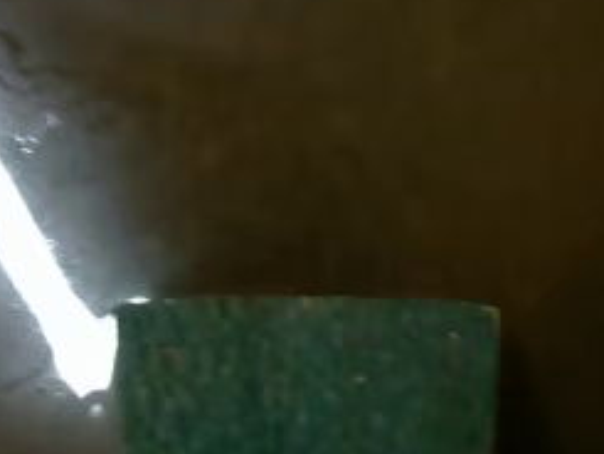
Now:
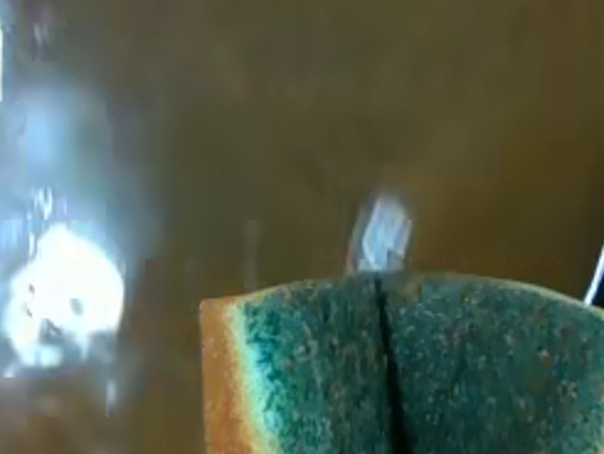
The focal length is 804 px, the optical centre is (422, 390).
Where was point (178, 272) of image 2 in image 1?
out of view
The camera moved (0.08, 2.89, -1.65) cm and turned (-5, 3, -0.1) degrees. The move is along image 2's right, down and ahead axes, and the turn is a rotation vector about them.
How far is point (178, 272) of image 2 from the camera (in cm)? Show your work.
Same point in image 1: out of view, so can't triangulate
Depth ≈ 15.1 cm
